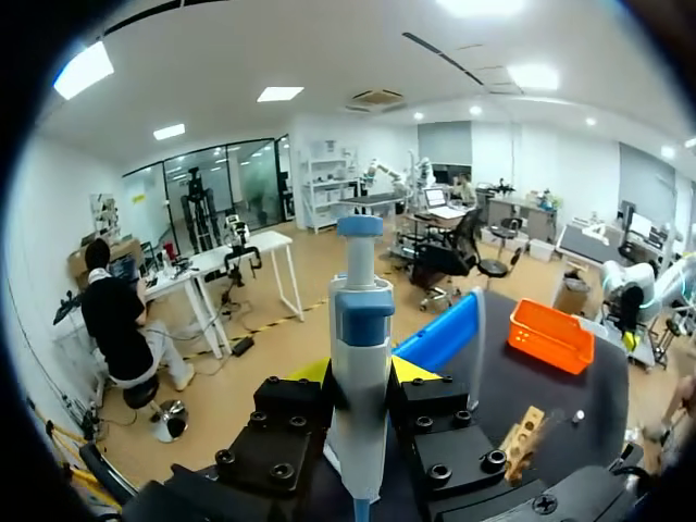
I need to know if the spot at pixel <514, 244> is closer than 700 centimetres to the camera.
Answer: yes
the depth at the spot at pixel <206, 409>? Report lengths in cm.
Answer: The spot at pixel <206, 409> sits about 107.3 centimetres away.
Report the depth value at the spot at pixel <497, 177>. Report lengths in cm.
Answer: 424.0 centimetres.
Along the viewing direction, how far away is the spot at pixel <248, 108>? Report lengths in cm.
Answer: Around 287.1 centimetres.
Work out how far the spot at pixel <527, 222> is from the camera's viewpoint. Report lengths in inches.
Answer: Roughly 116.8 inches from the viewpoint.
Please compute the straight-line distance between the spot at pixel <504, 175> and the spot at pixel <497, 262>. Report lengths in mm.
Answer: Estimated: 3505 millimetres.
